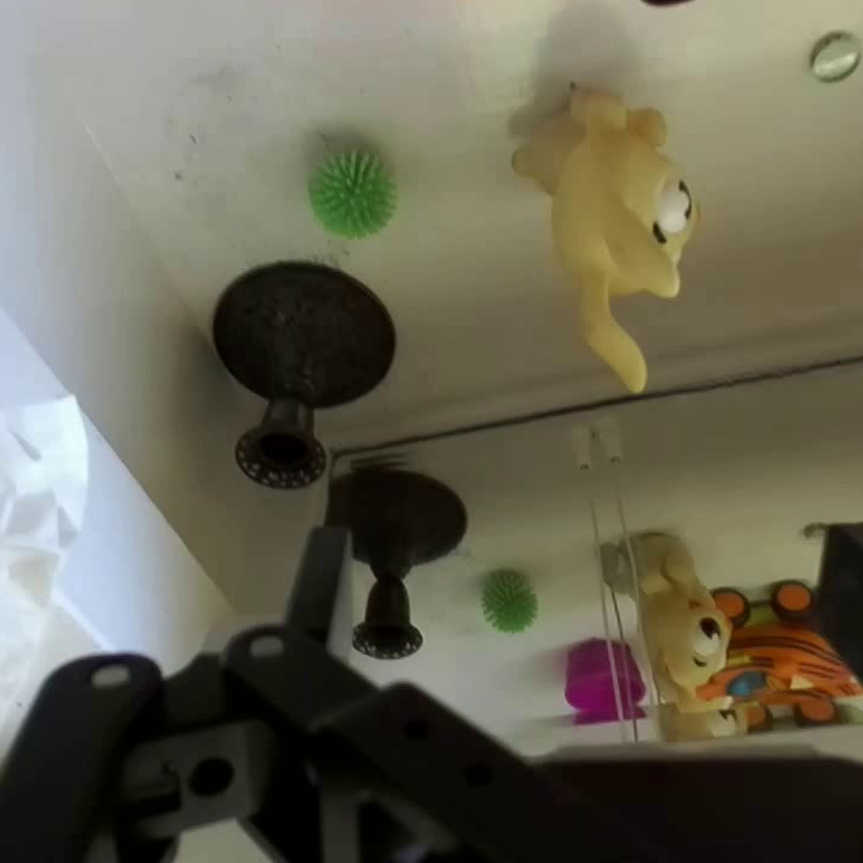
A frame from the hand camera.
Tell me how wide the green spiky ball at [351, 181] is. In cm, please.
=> It's about 3.5 cm across.
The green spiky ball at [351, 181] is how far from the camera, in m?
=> It's about 0.361 m away.
